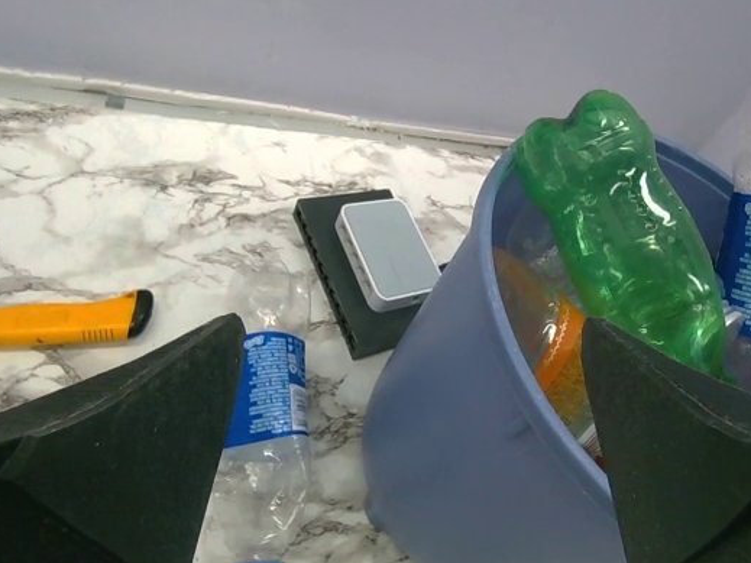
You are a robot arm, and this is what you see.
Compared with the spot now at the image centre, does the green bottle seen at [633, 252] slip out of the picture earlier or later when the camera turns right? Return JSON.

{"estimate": "later"}

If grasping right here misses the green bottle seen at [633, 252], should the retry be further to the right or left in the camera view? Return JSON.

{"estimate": "right"}

